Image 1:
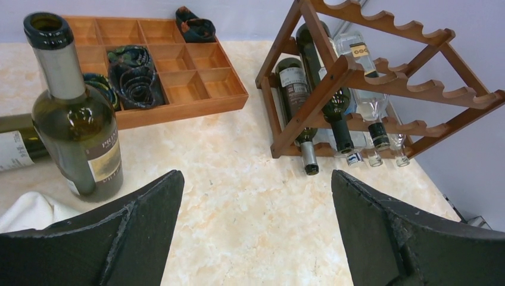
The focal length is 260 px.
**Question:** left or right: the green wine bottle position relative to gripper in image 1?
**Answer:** left

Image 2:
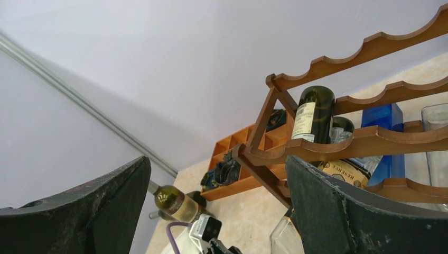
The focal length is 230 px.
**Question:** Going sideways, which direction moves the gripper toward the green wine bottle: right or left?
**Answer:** right

